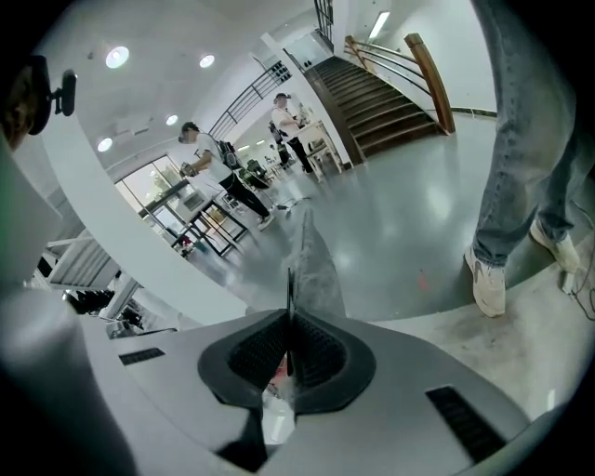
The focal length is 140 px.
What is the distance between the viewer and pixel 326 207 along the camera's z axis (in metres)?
1.299

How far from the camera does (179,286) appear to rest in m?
0.614

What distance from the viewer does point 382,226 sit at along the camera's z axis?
77.6 cm

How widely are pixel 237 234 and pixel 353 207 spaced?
6.098 feet

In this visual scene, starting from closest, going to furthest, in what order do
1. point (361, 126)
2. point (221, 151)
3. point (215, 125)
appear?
point (221, 151) → point (361, 126) → point (215, 125)

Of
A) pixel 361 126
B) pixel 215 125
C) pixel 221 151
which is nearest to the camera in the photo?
pixel 221 151

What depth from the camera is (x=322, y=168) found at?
2.361 meters

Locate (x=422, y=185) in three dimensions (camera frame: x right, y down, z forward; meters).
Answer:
(0.901, -0.386, 0.771)

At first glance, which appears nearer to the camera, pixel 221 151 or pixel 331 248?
pixel 331 248

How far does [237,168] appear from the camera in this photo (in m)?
1.515

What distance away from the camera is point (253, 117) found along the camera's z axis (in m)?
4.053

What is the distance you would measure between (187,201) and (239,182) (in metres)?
0.824

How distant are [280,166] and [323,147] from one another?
4313mm

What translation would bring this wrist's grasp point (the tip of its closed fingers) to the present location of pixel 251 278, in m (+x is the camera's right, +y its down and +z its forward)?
(-0.381, 0.286, 1.069)

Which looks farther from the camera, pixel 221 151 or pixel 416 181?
pixel 221 151

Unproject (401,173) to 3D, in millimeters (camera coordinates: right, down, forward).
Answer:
(914, -576, 997)

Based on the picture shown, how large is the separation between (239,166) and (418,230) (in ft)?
5.943

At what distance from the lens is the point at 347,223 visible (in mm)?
980

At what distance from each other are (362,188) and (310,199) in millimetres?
627

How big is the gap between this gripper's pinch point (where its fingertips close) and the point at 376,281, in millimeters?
624

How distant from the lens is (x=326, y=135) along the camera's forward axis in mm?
1617

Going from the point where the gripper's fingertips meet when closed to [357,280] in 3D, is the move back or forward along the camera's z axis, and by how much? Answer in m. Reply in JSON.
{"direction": "forward", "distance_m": 0.539}

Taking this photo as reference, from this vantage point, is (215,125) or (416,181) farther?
(215,125)

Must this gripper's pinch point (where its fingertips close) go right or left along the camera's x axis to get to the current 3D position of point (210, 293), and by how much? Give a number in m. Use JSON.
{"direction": "left", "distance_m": 0.500}

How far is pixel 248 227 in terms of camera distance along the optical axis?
2.305 m

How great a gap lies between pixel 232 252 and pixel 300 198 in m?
1.219

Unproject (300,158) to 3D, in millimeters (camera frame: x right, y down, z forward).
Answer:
(88, -1529, 2449)
